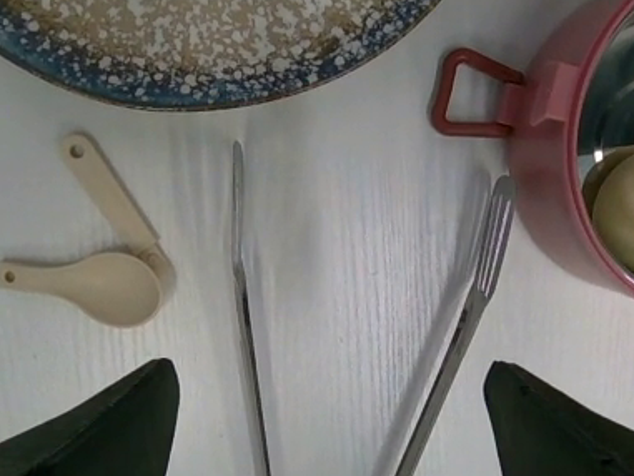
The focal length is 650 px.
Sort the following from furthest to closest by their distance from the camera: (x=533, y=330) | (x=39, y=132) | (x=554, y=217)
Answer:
(x=533, y=330), (x=39, y=132), (x=554, y=217)

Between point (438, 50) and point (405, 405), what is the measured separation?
0.17m

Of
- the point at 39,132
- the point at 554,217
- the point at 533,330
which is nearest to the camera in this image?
the point at 554,217

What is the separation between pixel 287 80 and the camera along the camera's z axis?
0.907 feet

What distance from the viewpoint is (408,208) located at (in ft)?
1.00

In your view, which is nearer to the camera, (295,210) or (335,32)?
(335,32)

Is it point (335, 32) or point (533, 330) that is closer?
point (335, 32)

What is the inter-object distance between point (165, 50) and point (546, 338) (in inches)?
8.74

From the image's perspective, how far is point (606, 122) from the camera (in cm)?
29.9

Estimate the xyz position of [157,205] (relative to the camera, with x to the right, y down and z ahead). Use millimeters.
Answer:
(-71, -14, 297)

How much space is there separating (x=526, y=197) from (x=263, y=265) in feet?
0.41

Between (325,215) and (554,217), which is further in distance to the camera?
(325,215)

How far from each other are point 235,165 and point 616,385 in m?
0.22

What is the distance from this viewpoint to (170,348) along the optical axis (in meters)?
0.30

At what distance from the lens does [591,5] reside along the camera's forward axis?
0.28 meters

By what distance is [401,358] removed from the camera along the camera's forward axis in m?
0.31

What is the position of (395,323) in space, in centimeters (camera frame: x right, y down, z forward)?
(3.8, 4.2, 31.1)

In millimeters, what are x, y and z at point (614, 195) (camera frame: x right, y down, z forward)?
(130, -19, 280)

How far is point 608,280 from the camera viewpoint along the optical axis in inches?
10.70

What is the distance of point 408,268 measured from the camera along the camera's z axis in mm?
308

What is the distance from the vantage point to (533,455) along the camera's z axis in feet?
0.38

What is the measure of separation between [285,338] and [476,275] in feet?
0.32

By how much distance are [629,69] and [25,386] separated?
1.025 feet
